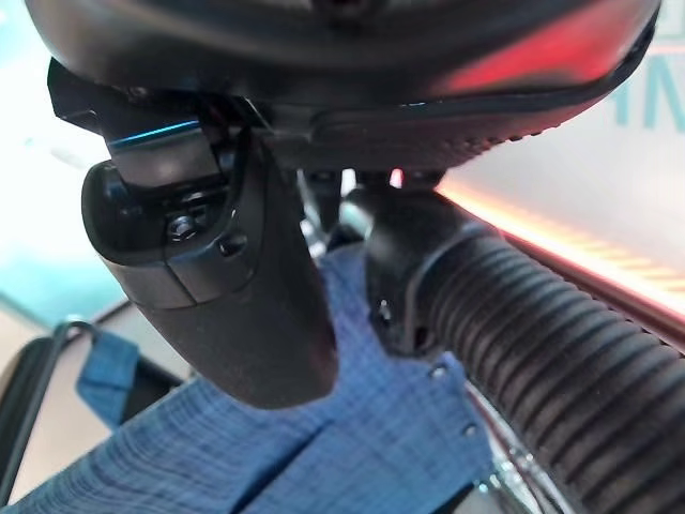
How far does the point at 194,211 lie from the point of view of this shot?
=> Its depth is about 0.057 m.
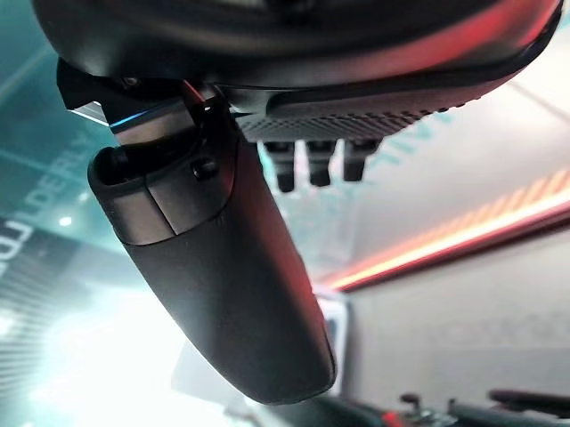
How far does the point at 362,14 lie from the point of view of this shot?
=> Its depth is about 0.043 m.
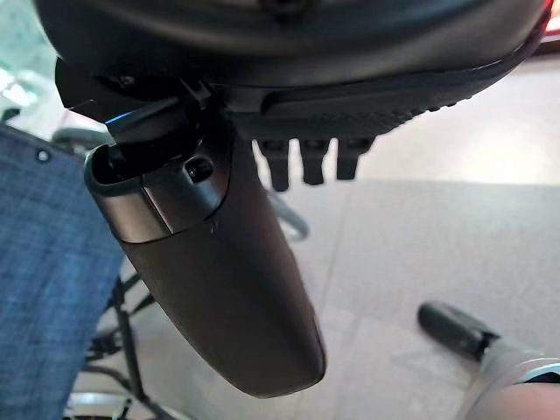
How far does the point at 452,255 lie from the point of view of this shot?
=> Its depth is about 0.538 m.
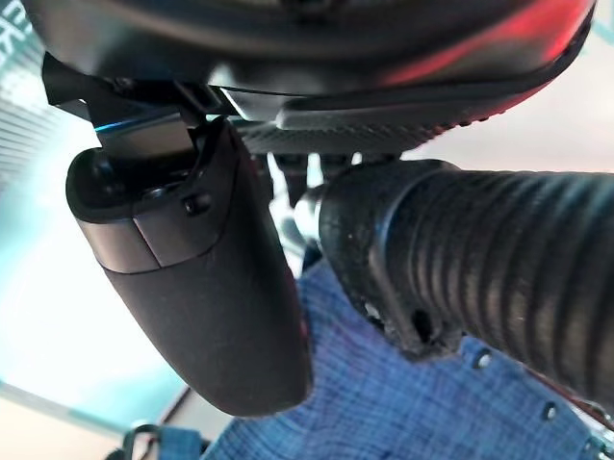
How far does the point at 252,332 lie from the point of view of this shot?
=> Its depth is about 0.071 m.
